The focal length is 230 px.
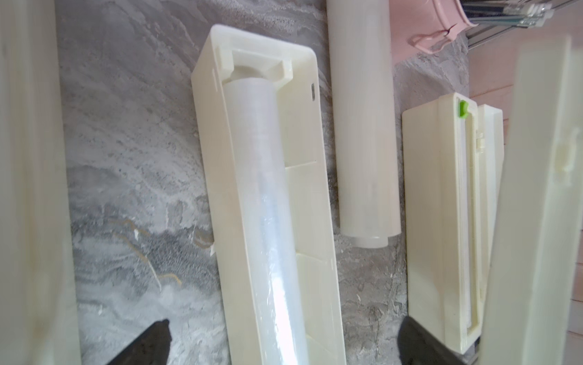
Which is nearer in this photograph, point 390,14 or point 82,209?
point 82,209

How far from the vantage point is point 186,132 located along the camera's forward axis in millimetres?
197

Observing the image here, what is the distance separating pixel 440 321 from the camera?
345 mm

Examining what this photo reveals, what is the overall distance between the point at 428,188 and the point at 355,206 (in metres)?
0.161

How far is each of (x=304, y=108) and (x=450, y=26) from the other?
197 millimetres

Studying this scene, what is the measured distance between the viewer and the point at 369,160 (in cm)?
25.3

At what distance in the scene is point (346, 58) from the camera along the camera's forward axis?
0.861 ft

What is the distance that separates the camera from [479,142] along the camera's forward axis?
1.204 feet

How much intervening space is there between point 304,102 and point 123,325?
0.216 m

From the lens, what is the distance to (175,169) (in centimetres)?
19.0

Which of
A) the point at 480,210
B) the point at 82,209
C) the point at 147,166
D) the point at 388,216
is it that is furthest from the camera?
the point at 480,210

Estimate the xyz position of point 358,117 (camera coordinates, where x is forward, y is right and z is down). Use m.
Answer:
(0.255, 0.070, -0.063)

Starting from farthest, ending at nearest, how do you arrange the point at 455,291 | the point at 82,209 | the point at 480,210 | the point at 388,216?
the point at 480,210, the point at 455,291, the point at 388,216, the point at 82,209

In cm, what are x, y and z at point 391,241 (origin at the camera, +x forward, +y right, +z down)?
(36.1, 15.3, 8.6)

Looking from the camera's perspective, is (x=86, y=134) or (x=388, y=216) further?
(x=388, y=216)

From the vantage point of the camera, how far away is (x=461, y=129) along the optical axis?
13.42 inches

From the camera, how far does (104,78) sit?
166 mm

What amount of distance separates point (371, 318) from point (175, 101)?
1.137ft

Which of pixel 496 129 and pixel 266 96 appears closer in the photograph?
pixel 266 96

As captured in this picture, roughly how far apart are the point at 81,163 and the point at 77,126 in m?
0.024

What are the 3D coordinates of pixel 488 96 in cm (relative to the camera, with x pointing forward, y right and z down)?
(60.7, 48.5, -19.7)

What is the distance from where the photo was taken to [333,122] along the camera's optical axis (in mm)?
285

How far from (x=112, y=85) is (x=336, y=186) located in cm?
23.7
